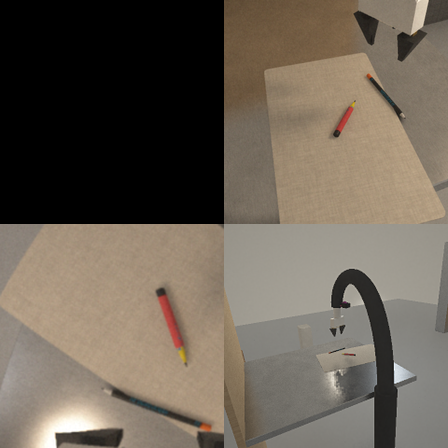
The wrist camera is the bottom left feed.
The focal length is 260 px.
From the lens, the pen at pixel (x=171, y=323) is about 25.7 cm away.
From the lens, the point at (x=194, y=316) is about 26.2 cm away.
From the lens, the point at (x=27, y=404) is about 29.8 cm away.
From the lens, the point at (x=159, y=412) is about 26.0 cm away.
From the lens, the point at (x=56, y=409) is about 29.1 cm away.
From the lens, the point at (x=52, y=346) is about 29.2 cm away.
